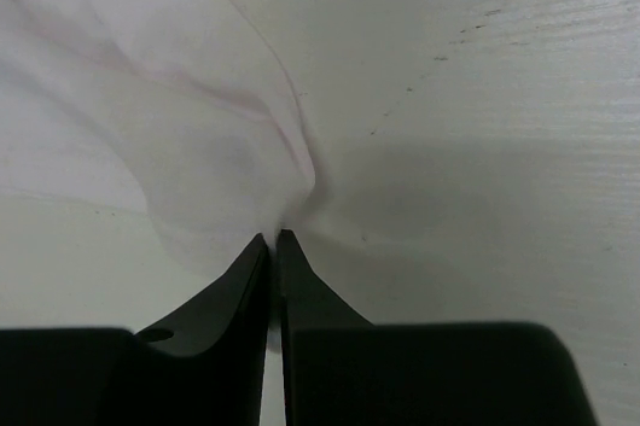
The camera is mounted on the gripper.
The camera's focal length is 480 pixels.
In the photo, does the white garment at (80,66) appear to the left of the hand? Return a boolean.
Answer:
True
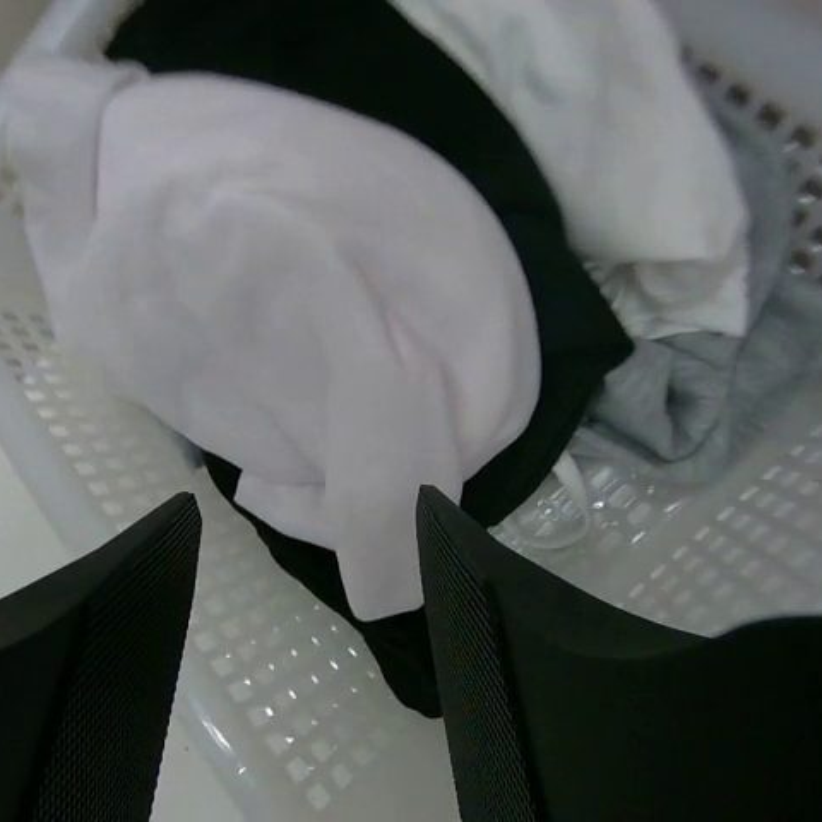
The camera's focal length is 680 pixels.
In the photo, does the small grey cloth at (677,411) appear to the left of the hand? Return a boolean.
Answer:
False
